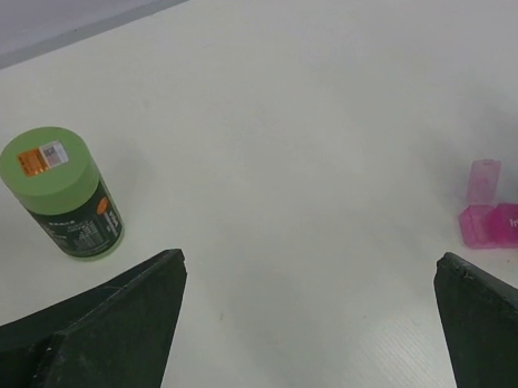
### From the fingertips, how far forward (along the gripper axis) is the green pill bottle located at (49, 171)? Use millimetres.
96 mm or so.

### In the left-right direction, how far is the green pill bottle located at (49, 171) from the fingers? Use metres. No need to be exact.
0.15 m left, more or less.

